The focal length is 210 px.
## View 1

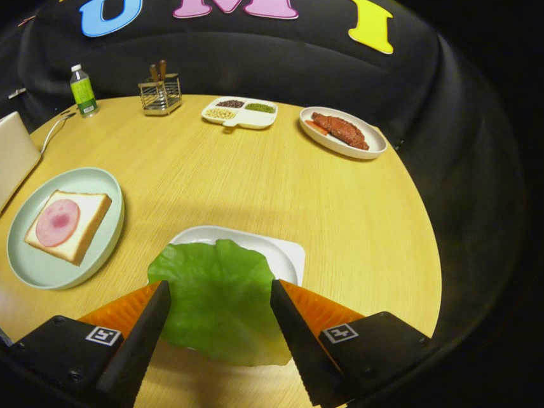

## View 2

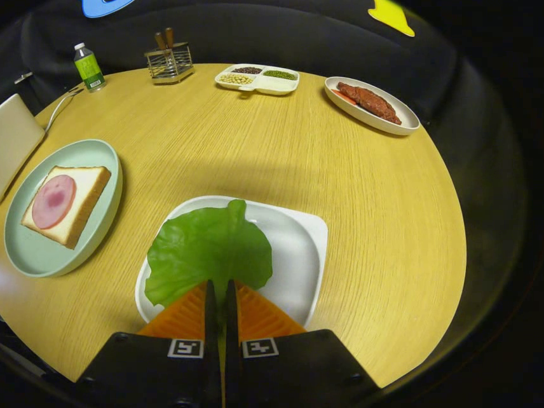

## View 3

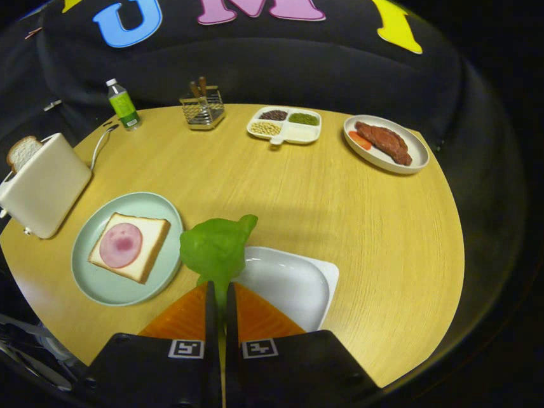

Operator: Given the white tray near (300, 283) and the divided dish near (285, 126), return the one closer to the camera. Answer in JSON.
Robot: {"value": "white tray"}
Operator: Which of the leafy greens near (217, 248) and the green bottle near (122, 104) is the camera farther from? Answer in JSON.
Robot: {"value": "green bottle"}
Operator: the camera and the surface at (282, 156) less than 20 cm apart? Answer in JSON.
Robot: {"value": false}
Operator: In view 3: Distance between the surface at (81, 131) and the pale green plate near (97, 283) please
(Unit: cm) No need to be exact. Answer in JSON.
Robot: {"value_cm": 109}
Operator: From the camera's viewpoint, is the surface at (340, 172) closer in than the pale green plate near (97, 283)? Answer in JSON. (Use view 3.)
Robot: {"value": false}
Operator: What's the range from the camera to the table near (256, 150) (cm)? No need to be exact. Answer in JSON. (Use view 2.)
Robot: {"value_cm": 24}
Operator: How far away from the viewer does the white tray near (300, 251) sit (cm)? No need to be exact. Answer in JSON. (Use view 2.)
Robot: {"value_cm": 17}
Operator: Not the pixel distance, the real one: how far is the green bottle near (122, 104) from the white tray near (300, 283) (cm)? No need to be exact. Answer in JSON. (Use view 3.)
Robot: {"value_cm": 68}
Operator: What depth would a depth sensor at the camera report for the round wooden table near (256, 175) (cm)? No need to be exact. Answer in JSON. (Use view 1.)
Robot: {"value_cm": 30}
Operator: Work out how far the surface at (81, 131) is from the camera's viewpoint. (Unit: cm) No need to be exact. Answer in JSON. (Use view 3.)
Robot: {"value_cm": 70}
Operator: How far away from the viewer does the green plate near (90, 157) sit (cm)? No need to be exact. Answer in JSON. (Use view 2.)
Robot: {"value_cm": 19}
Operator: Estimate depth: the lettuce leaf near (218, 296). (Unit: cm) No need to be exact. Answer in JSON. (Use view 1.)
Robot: {"value_cm": 15}
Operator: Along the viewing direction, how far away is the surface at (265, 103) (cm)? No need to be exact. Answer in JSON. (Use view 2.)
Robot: {"value_cm": 31}
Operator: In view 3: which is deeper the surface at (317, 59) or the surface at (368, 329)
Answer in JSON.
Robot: {"value": "surface at (317, 59)"}
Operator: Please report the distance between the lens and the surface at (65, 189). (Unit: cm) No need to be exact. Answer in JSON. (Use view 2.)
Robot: {"value_cm": 14}
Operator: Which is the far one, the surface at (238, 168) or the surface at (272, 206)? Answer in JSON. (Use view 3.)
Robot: {"value": "surface at (238, 168)"}
